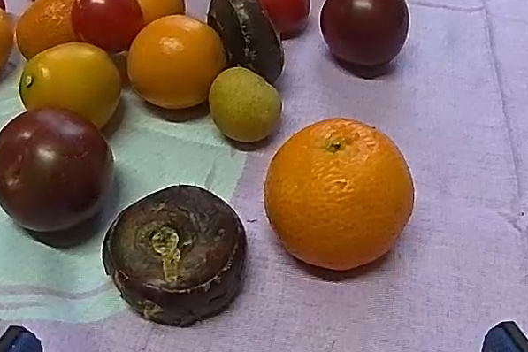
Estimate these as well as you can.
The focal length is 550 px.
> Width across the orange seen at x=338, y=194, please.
Something like 0.043 m.
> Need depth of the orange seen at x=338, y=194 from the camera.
It's about 0.149 m away.
